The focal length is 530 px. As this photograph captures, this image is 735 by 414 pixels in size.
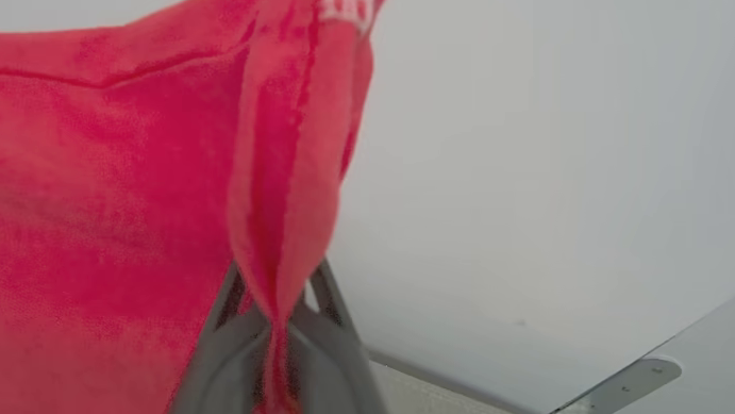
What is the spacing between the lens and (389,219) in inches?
18.06

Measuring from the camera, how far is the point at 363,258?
49.8cm

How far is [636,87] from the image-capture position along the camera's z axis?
34.5cm

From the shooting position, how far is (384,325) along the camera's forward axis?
56.7 centimetres

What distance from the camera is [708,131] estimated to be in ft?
1.20

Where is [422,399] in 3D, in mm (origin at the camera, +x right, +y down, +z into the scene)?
(39, 143, 424)

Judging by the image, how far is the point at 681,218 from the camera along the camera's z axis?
41.8 cm

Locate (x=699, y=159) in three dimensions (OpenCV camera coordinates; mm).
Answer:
(211, -32, 380)

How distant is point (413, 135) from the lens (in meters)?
0.39

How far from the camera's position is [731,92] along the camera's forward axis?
34.2 cm

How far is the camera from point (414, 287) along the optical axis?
1.702 ft
